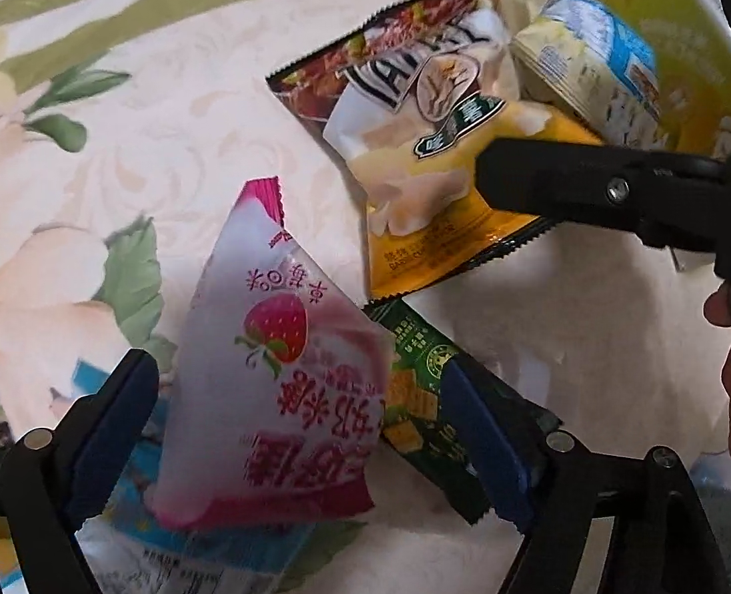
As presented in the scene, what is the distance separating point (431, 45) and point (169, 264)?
135mm

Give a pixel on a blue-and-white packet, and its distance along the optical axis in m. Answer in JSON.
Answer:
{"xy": [182, 567], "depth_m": 0.089}

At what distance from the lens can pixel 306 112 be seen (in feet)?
0.55

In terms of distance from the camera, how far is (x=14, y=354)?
5.15 inches

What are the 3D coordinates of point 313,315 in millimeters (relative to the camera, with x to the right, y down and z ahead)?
(-15, 5, 115)

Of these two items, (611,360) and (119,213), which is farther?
(611,360)

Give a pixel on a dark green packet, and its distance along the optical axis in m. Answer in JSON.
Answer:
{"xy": [427, 398], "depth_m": 0.156}

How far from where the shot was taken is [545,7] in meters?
0.13

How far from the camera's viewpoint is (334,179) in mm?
178

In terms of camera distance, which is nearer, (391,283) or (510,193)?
(510,193)

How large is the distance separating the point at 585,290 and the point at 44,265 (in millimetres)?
275

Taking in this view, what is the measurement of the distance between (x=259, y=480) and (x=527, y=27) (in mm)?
183

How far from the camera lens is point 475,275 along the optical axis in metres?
0.19

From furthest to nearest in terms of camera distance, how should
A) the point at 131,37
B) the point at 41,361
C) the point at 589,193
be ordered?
the point at 131,37
the point at 41,361
the point at 589,193

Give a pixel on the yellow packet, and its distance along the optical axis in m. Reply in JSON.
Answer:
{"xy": [434, 213], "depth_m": 0.142}

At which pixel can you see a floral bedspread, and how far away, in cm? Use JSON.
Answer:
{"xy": [168, 139], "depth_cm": 15.9}

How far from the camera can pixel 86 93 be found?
151 millimetres

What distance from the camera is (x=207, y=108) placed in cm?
16.5

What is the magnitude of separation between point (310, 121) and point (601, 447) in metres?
0.24

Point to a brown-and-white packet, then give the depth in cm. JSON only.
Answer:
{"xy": [401, 66], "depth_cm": 13.3}

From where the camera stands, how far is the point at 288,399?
108 mm

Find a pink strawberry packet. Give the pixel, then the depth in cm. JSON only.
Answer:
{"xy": [275, 372], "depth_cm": 10.7}

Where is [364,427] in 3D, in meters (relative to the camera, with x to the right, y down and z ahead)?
(0.001, 0.041, 0.126)
